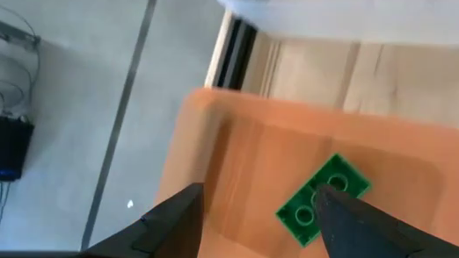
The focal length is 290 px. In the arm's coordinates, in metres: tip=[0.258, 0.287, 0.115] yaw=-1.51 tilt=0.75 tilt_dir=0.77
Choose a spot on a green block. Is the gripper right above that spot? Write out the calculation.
Green block: pixel (338, 175)
Going straight down, the gripper lands at: (338, 201)
Error right in the image ≈ 0.007 m
Error up in the image ≈ 0.017 m
Image right, in the arm's axes = (cos(yaw), sin(yaw)) = (cos(-1.51), sin(-1.51)) = (0.061, -0.998)
Image up, in the arm's axes = (-sin(yaw), cos(yaw)) = (0.998, 0.061)
Move = error right · image right + error up · image up = 0.007 · (0.061, -0.998) + 0.017 · (0.998, 0.061) = (0.017, -0.006) m
New position = tip + move = (0.258, 0.287) + (0.017, -0.006) = (0.275, 0.281) m
Distance to move = √(0.017² + (-0.006)²) = 0.018 m
Lined up (within 0.02 m)? 0.018 < 0.02, so yes
